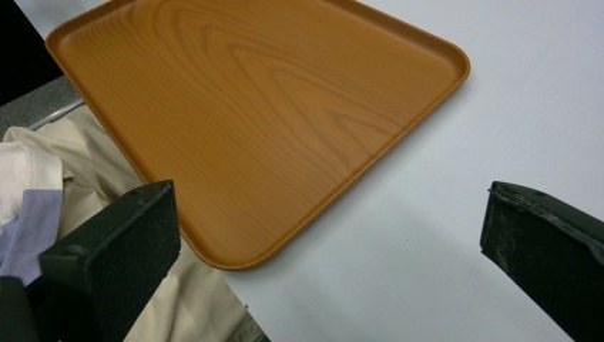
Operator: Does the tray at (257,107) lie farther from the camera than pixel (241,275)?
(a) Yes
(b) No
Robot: (a)
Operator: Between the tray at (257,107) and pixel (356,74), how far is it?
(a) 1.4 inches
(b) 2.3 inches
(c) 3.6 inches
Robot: (c)
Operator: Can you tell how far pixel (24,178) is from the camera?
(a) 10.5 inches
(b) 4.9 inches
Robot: (a)
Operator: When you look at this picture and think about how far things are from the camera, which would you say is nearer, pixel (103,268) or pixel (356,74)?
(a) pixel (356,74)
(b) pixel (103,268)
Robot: (b)
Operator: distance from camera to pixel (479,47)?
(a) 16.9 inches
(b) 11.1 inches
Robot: (b)
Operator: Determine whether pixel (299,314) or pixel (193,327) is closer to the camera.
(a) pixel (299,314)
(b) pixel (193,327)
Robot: (a)
